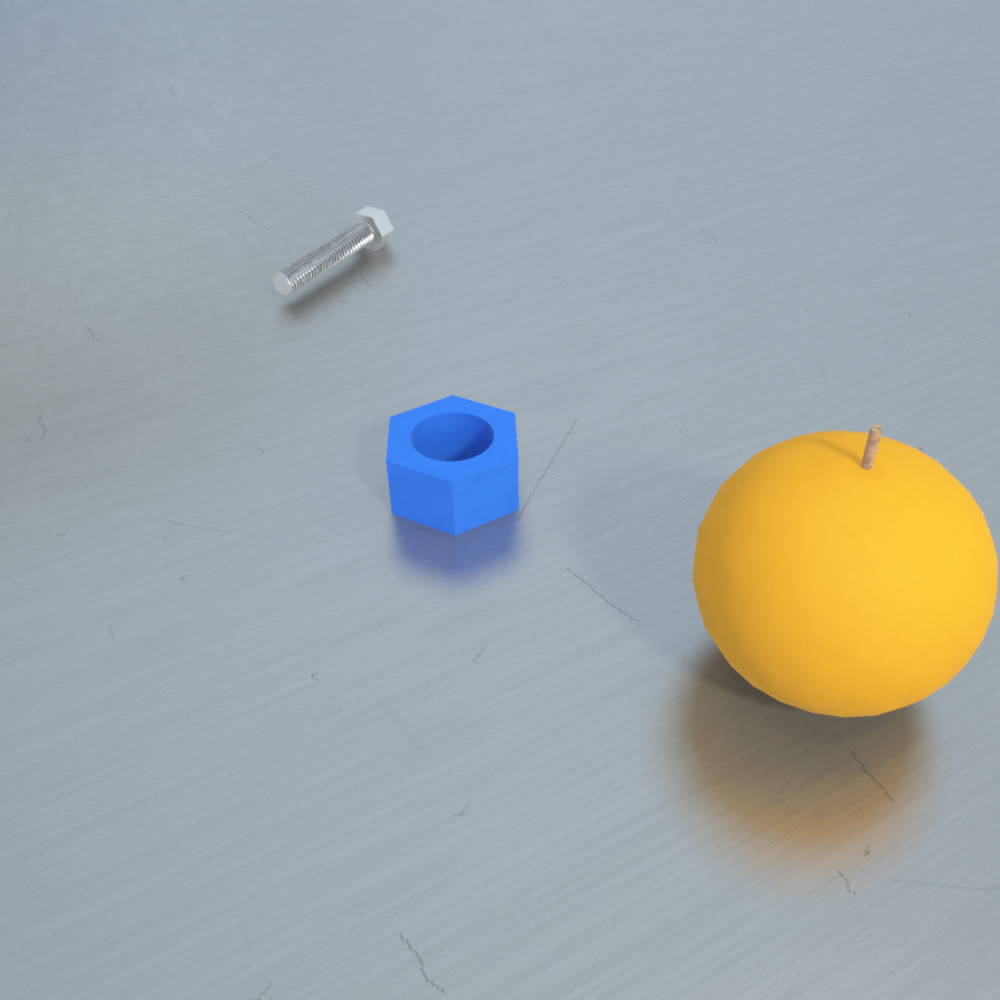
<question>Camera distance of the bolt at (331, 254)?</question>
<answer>The depth of the bolt at (331, 254) is 42.5 cm.</answer>
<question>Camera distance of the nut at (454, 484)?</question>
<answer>The depth of the nut at (454, 484) is 29.0 cm.</answer>
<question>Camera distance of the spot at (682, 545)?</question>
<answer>The depth of the spot at (682, 545) is 29.7 cm.</answer>
